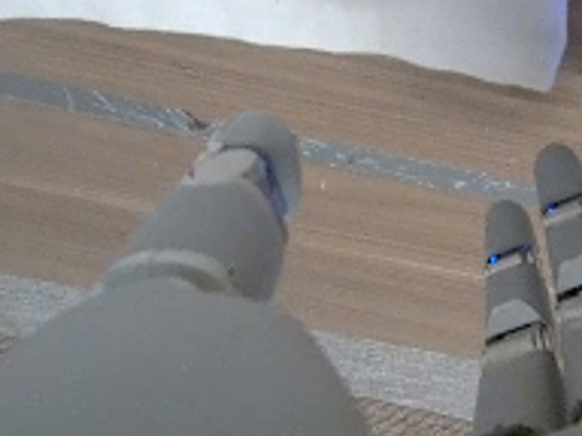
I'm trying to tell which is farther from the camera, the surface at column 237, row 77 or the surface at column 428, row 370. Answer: surface at column 428, row 370
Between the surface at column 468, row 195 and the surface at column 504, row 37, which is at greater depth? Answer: surface at column 468, row 195
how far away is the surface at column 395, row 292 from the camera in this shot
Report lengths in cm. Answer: 39.7
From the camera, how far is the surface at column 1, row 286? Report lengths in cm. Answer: 55.3
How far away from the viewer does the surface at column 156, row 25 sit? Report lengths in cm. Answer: 22.8
